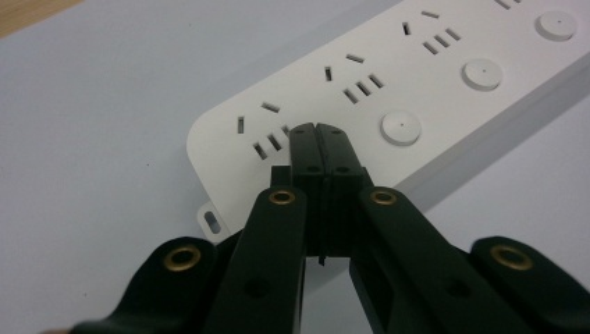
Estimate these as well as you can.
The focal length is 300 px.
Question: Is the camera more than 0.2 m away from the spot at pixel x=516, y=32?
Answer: No.

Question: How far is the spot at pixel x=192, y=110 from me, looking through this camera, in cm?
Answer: 16.1 cm.

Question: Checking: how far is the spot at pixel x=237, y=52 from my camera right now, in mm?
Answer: 176 mm.

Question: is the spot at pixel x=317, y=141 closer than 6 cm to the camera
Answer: No.

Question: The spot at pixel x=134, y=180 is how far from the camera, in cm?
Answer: 14.7 cm.

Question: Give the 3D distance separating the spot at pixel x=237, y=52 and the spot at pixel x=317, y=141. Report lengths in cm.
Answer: 10.6 cm.

